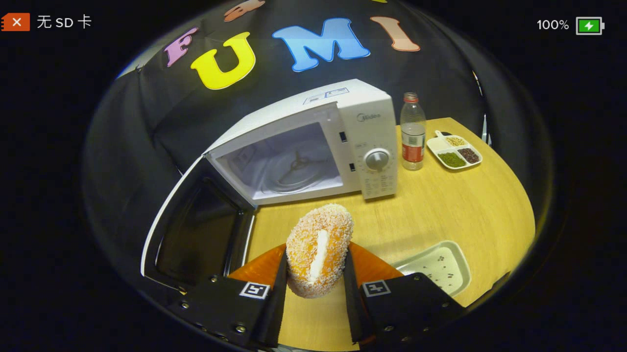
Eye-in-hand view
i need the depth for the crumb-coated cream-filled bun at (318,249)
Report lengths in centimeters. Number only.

11.0

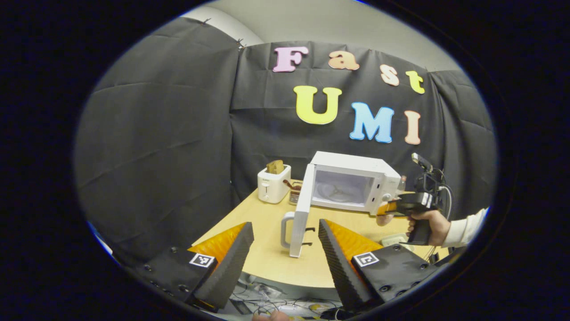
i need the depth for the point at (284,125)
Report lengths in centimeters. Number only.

103.2

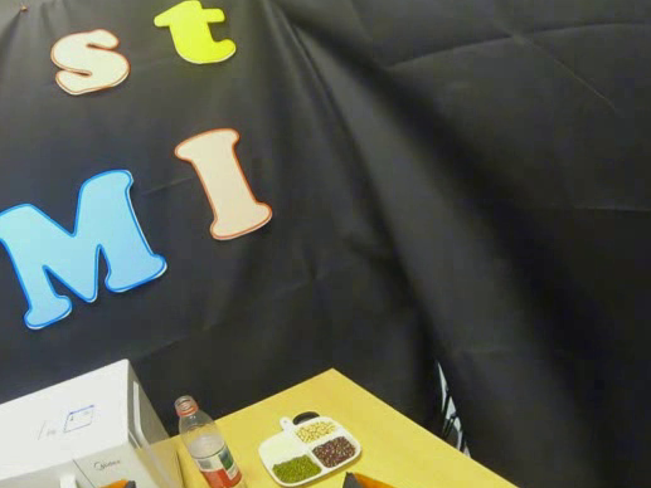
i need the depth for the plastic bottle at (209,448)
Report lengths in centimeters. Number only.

49.5

